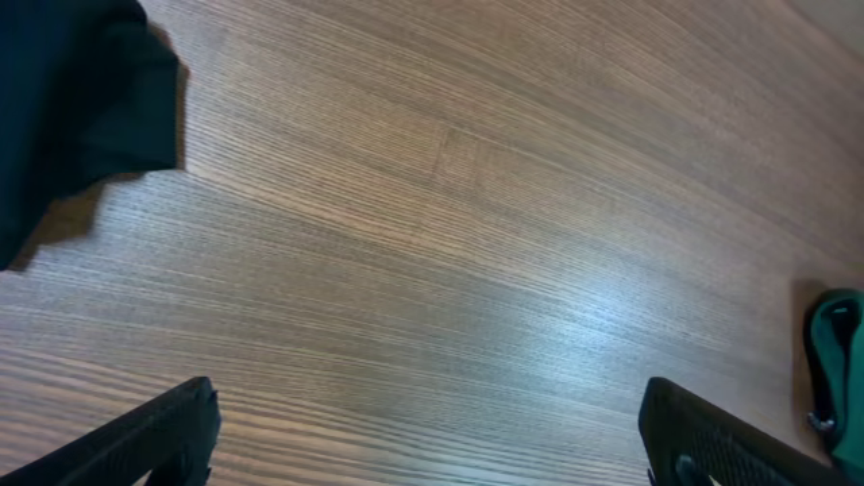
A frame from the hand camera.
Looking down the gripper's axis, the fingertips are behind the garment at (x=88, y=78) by 16.0 centimetres.
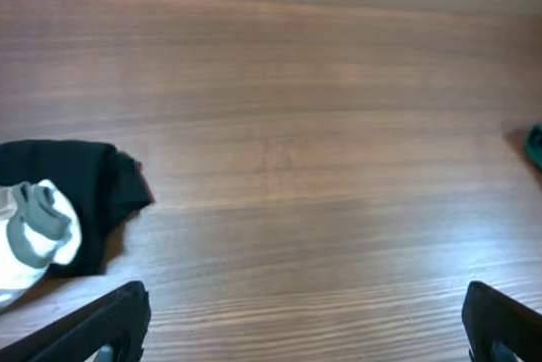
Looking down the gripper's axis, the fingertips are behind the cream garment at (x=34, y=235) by 20.4 centimetres.
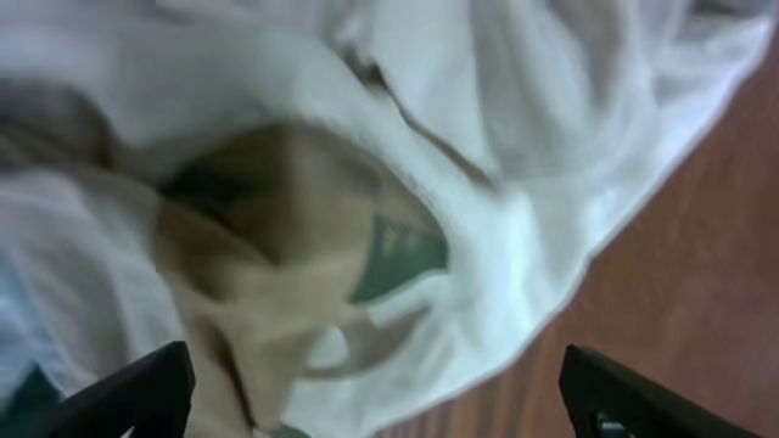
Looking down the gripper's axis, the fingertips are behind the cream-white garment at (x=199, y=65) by 2.6 centimetres.
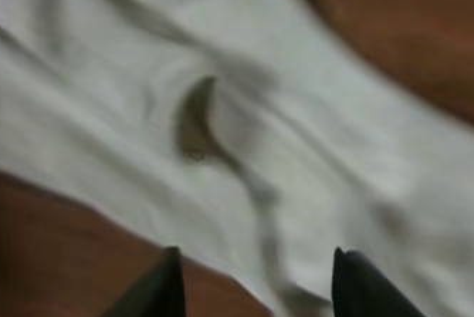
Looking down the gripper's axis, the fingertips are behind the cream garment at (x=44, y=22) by 7.7 centimetres.
